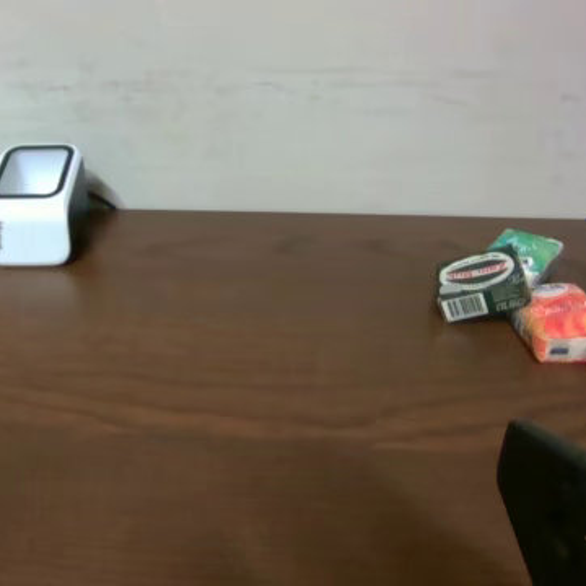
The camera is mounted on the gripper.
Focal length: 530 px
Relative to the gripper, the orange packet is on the right.
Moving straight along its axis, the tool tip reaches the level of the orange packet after 25.7 centimetres.
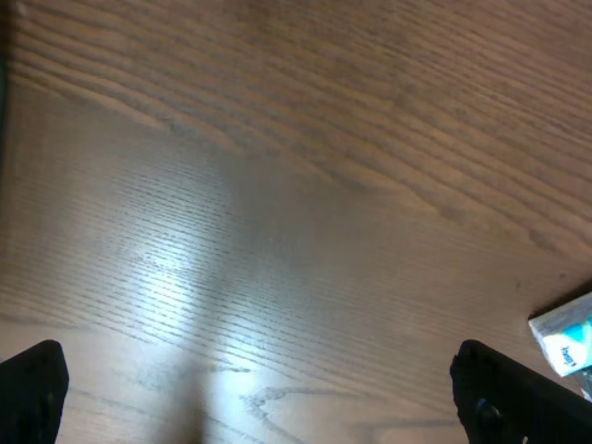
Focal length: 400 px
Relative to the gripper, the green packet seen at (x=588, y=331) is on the right.
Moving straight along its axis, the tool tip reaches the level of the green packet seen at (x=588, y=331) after 18.3 centimetres.
